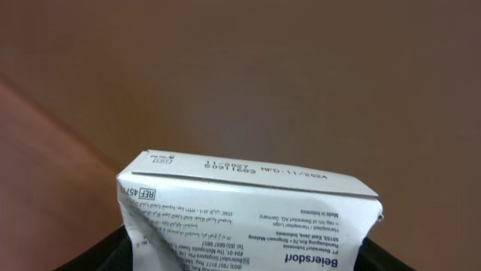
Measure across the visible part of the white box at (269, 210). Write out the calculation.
Actual size ≈ 7.4 cm
Opposite edges: (122, 210), (381, 210)
Apparent size = 381 - 122 = 259 px
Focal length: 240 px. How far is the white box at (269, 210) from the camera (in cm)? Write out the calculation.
Distance = focal length * actual size / apparent size = 240 * 7.4 / 259 = 6.9 cm
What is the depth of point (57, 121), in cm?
32.5
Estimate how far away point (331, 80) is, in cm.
19.5
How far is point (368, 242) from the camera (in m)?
0.068
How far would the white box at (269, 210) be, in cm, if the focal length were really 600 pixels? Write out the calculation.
Distance = focal length * actual size / apparent size = 600 * 7.4 / 259 = 17.1 cm
